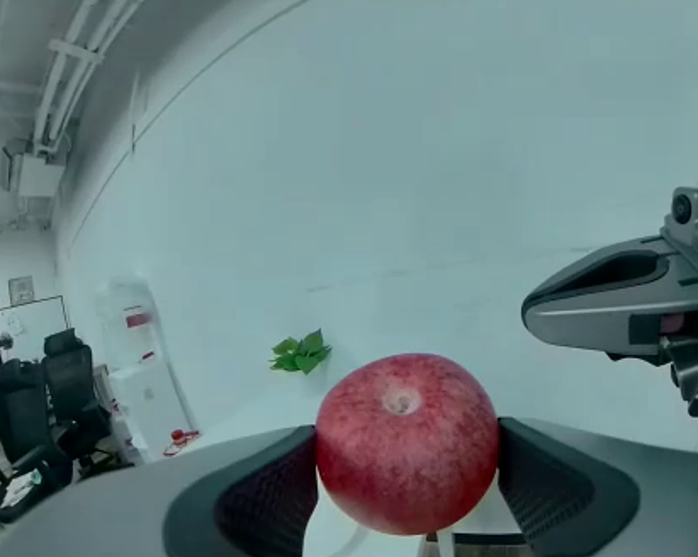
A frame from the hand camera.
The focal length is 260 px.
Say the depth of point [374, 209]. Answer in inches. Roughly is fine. Its depth is about 27 in.
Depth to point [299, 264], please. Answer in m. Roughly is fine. It's about 0.81 m away.
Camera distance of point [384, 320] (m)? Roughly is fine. Somewhere near 0.70 m.
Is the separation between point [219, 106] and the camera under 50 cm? no
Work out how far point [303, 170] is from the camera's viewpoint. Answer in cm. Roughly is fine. Around 78 cm.
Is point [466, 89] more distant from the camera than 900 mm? no
